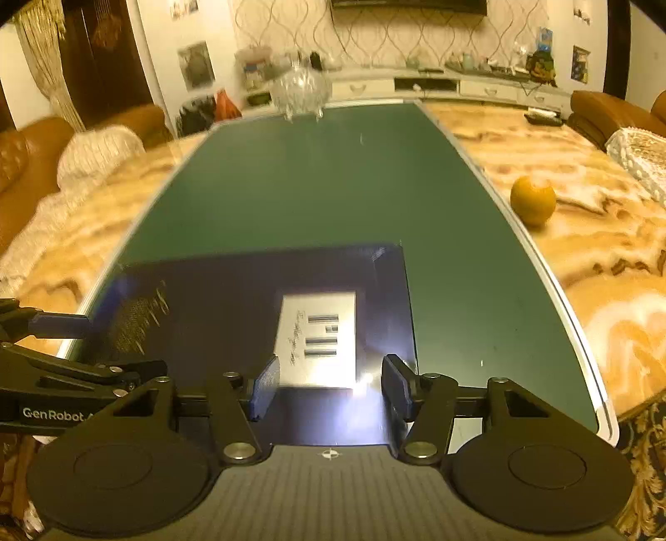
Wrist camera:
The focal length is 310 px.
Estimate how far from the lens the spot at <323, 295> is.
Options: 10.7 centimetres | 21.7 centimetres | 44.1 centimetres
21.7 centimetres
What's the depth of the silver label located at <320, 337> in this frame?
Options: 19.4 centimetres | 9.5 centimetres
19.4 centimetres
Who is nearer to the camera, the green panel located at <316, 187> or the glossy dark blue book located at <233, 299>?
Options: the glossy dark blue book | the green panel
the glossy dark blue book
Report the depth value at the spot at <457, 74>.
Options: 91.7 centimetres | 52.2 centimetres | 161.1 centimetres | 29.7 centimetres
161.1 centimetres
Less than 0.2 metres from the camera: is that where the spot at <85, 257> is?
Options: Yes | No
No
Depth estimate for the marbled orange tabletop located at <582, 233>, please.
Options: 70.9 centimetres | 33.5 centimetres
33.5 centimetres
